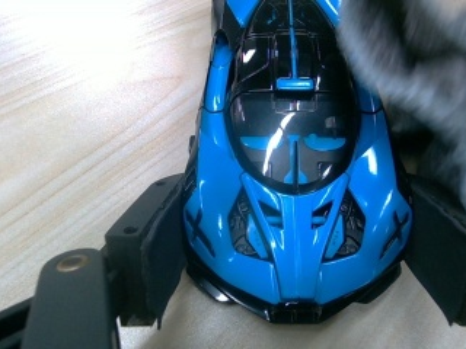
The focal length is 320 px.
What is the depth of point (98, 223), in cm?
10.7
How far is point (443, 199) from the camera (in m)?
0.077
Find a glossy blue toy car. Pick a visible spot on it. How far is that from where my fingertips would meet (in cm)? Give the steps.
Where the fingertips would meet: at (287, 195), depth ≈ 11.4 cm
Glossy blue toy car: at (297, 214), depth ≈ 7.8 cm
Forward = object depth − fingertip depth = 7.8 − 11.4 = -3.6 cm
Right of the fingertips ≈ 0.0 cm
Down from the fingertips ≈ 0.2 cm
Total distance = √(forward² + right² + down²) = √((-3.6)² + 0.0² + 0.2²) = 3.6 cm
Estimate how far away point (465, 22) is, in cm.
7.2
